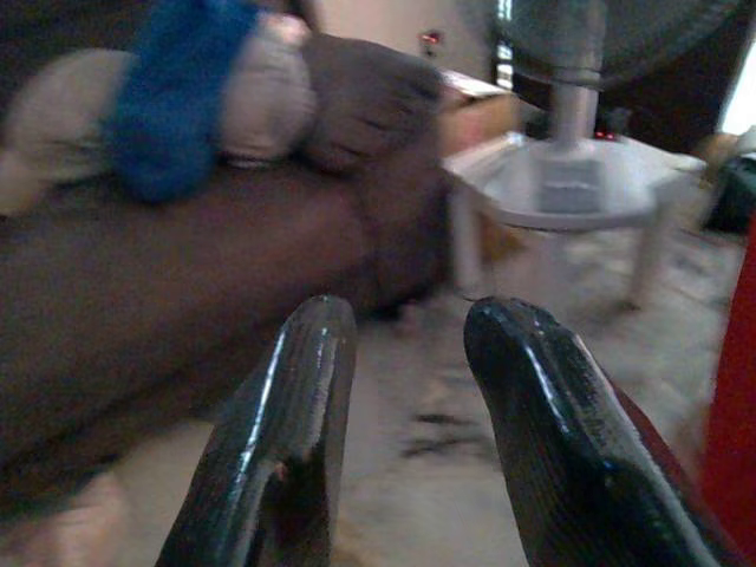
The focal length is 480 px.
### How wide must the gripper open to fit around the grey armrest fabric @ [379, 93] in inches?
8.3

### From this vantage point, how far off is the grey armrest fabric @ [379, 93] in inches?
32.4

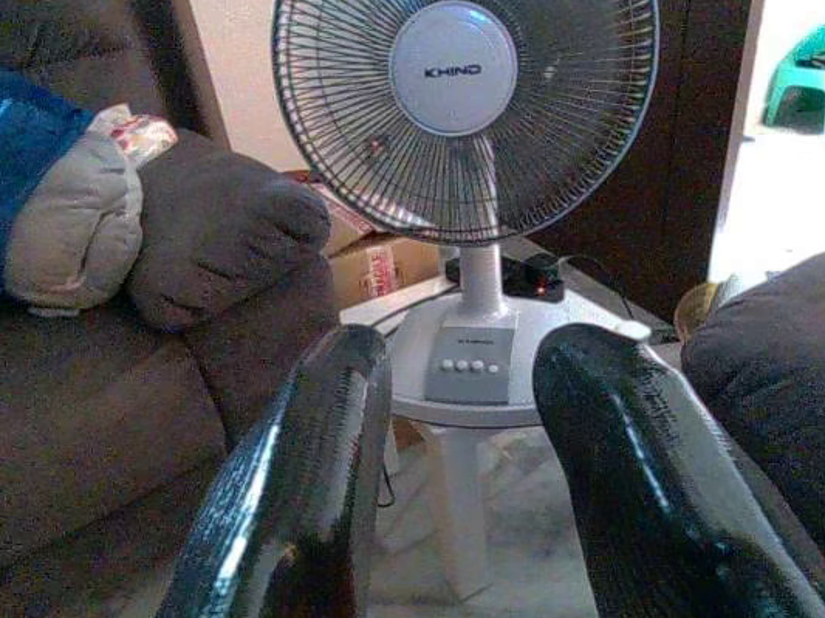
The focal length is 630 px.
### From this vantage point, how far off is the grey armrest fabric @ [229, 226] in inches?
31.6

